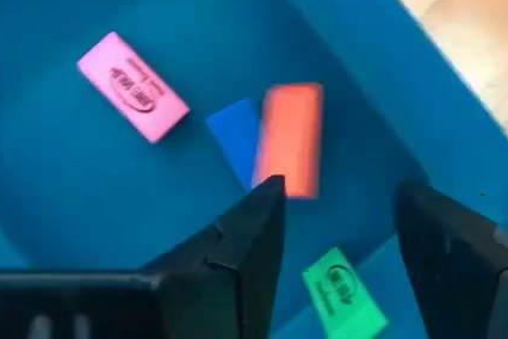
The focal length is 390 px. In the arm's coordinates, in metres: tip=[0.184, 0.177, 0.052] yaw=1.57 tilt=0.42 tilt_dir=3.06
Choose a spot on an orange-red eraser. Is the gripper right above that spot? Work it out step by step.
Orange-red eraser: pixel (291, 119)
Where the gripper would land: (328, 180)
Gap right in the image ≈ -0.017 m
Gap up in the image ≈ 0.025 m
Image right, in the arm's axes = (cos(yaw), sin(yaw)) = (cos(1.57), sin(1.57)) = (0.001, 1.000)
Image up, in the arm's axes = (-sin(yaw), cos(yaw)) = (-1.000, 0.001)
Move = gap right * image right + gap up * image up = -0.017 * (0.001, 1.000) + 0.025 * (-1.000, 0.001) = (-0.025, -0.017) m
New position = tip + move = (0.184, 0.177) + (-0.025, -0.017) = (0.159, 0.160) m
Length of the move = sqrt((-0.025)^2 + (-0.017)^2) = 0.030 m
Lined up (within 0.02 m)? 0.030 >= 0.02, so no
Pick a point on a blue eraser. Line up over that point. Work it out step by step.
Blue eraser: pixel (233, 123)
Where the gripper would land: (328, 180)
Gap right in the image ≈ -0.043 m
Gap up in the image ≈ 0.025 m
Image right, in the arm's axes = (cos(yaw), sin(yaw)) = (cos(1.57), sin(1.57)) = (0.001, 1.000)
Image up, in the arm's axes = (-sin(yaw), cos(yaw)) = (-1.000, 0.001)
Move = gap right * image right + gap up * image up = -0.043 * (0.001, 1.000) + 0.025 * (-1.000, 0.001) = (-0.025, -0.043) m
New position = tip + move = (0.184, 0.177) + (-0.025, -0.043) = (0.159, 0.134) m
Length of the move = sqrt((-0.025)^2 + (-0.043)^2) = 0.050 m
Lined up before moving (within 0.02 m)? 0.050 >= 0.02, so no
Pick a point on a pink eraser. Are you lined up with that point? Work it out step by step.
Pink eraser: pixel (111, 65)
Where the gripper would land: (328, 180)
Gap right in the image ≈ -0.095 m
Gap up in the image ≈ 0.050 m
Image right, in the arm's axes = (cos(yaw), sin(yaw)) = (cos(1.57), sin(1.57)) = (0.001, 1.000)
Image up, in the arm's axes = (-sin(yaw), cos(yaw)) = (-1.000, 0.001)
Move = gap right * image right + gap up * image up = -0.095 * (0.001, 1.000) + 0.050 * (-1.000, 0.001) = (-0.050, -0.095) m
New position = tip + move = (0.184, 0.177) + (-0.050, -0.095) = (0.134, 0.082) m
Length of the move = sqrt((-0.050)^2 + (-0.095)^2) = 0.107 m
Lined up (within 0.02 m)? 0.107 >= 0.02, so no
